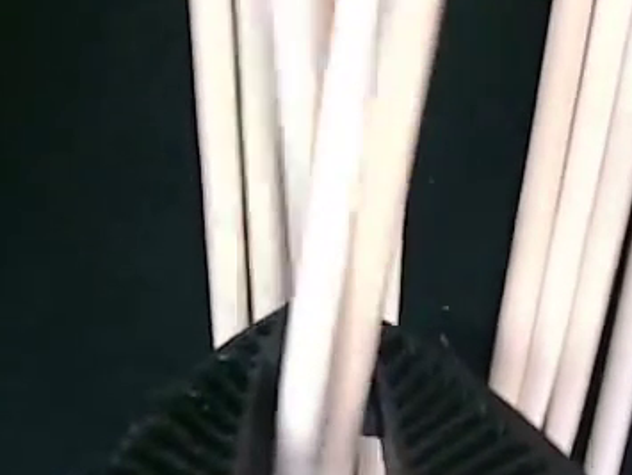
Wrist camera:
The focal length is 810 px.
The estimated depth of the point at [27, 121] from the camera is 0.124 m.
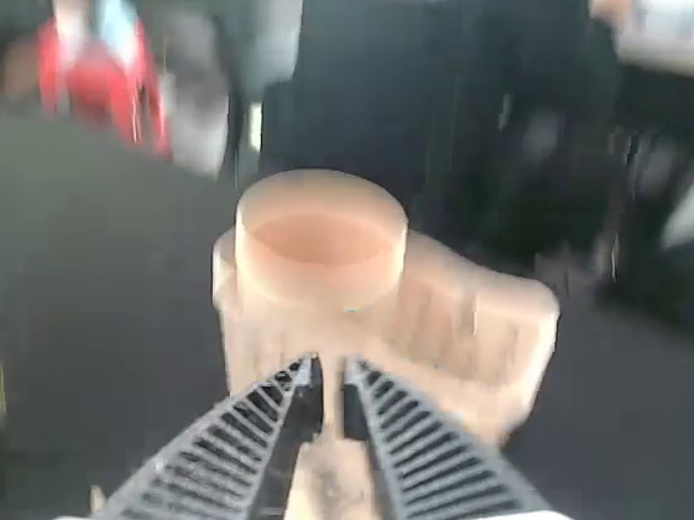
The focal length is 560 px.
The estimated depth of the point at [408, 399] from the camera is 0.109 m.
